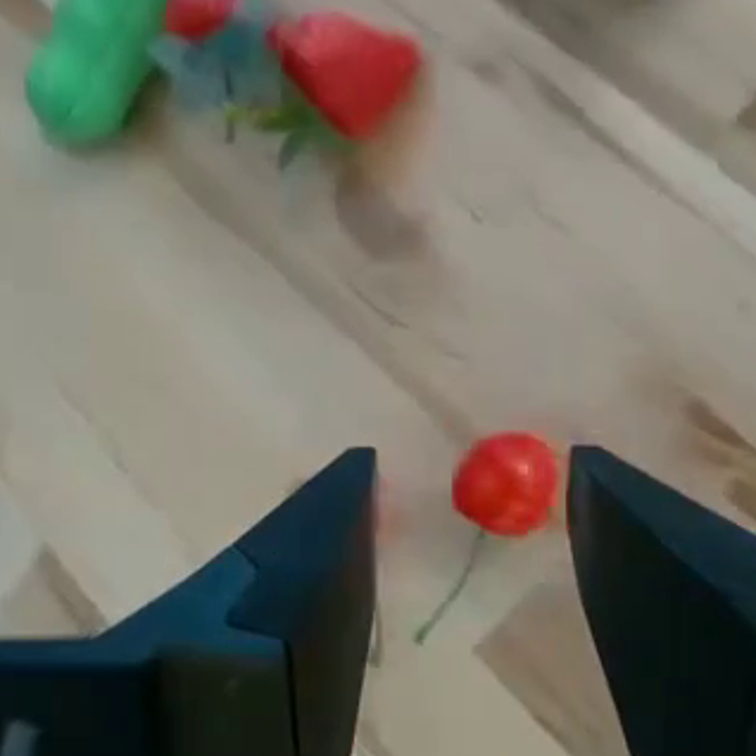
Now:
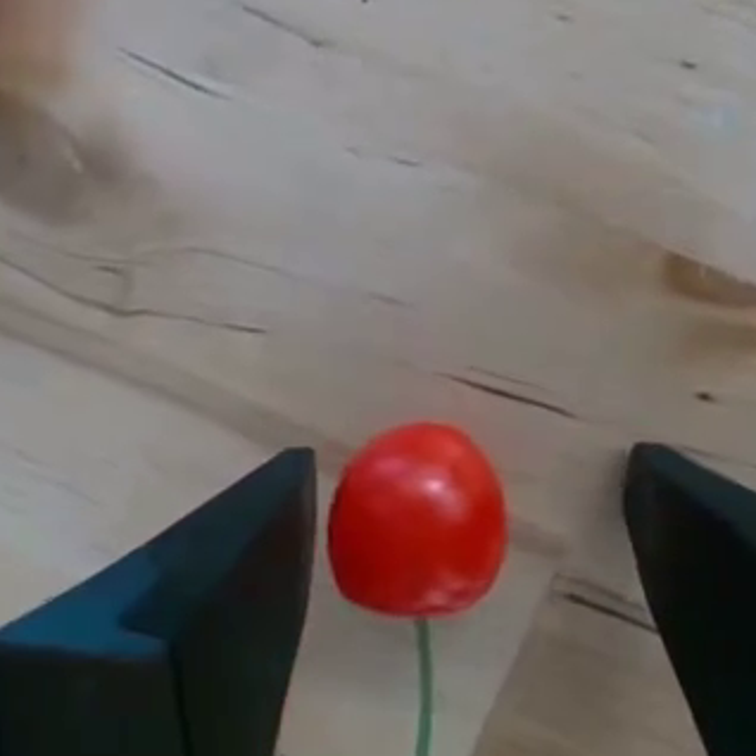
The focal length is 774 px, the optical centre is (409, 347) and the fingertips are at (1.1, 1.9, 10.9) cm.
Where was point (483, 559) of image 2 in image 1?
[540, 512]
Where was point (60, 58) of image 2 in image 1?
[408, 174]
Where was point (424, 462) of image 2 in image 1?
[521, 453]
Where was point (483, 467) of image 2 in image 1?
[551, 464]
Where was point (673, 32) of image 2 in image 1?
[738, 283]
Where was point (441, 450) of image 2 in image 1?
[531, 449]
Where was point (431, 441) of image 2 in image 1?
[528, 443]
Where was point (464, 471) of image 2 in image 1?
[540, 464]
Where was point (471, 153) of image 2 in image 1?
[614, 311]
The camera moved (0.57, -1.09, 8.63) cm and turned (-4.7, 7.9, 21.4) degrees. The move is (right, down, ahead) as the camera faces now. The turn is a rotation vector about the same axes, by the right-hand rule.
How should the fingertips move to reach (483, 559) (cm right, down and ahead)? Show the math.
Same point in image 1: (540, 512)
Lens distortion: small
With the camera's turn undone = (540, 512) rotated by (4.7, -7.9, -21.4) degrees = (471, 408)
Shift in y = 408 - 559 = -151 px
Pixels from centre = 408 - 347 = 61 px
Depth = (focal length * move down - pixels from centre * move ahead) / shift = (774 * (-1.09) - 61 * 8.63) / (-151) = (-843.66 - 526.43) / (-151) = -1370.09 / (-151) = 9.1 cm
Right of the camera = (x - centre x) * depth / focal length = (483 - 409) * 9.1 / 774 = 0.9 cm
Down from the camera = (y - centre y) * depth / focal length = (559 - 347) * 9.1 / 774 = 2.5 cm
From the fingertips = (right, down, depth) - fingertips = (0.9, 2.5, 9.1) - (1.1, 1.9, 10.9) = (-0.2, 0.6, -1.8) cm
Would closing now pinch that exact spot? yes
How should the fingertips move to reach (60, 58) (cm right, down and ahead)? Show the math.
Same point in image 1: (408, 174)
Lens distortion: small
With the camera's turn undone = (408, 174) rotated by (4.7, -7.9, -21.4) degrees = (224, 137)
Shift in x = 224 - 60 = 164 px
Pixels from centre = 224 - 409 = -185 px
Depth = (focal length * move right - pixels from centre * move ahead) / shift = (774 * 0.57 - (-185) * 8.63) / 164 = (441.18 - (-1596.55)) / 164 = 2037.73 / 164 = 12.4 cm
Right of the camera = (x - centre x) * depth / focal length = (60 - 409) * 12.4 / 774 = -5.6 cm
Down from the camera = (y - centre y) * depth / focal length = (58 - 347) * 12.4 / 774 = -4.6 cm
From the fingertips = (right, down, depth) - fingertips = (-5.6, -4.6, 12.4) - (1.1, 1.9, 10.9) = (-6.7, -6.5, 1.5) cm
Would closing now pinch that exact spot? no
